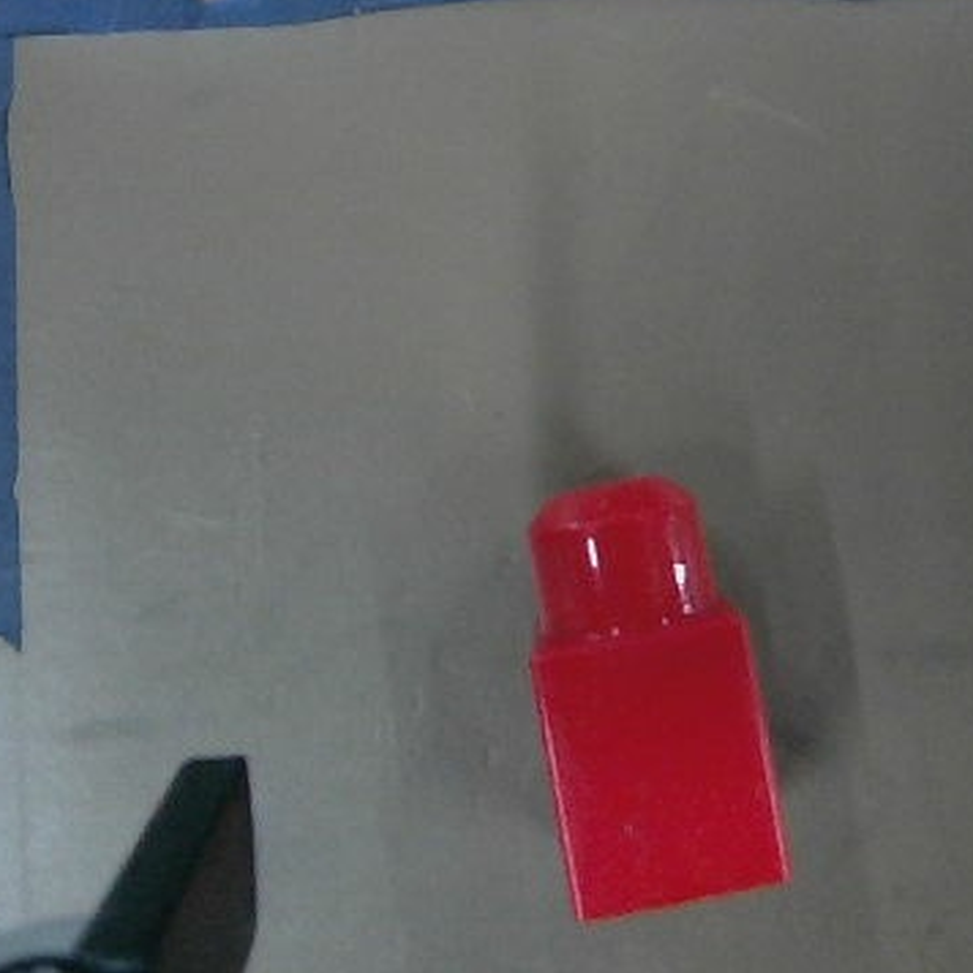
What lateral correction lines the TCP up with the red block seen at x=644, y=666 in centimetres?
=> right: 0.3
Along the approach axis only, how far from the fingertips to the red block seen at x=644, y=666 in centimetres? Number only.
=> 1.9
How far do you have to raise or lower the gripper, in its own frame, to point straight at the red block seen at x=644, y=666 in centimetres?
=> up: 0.9
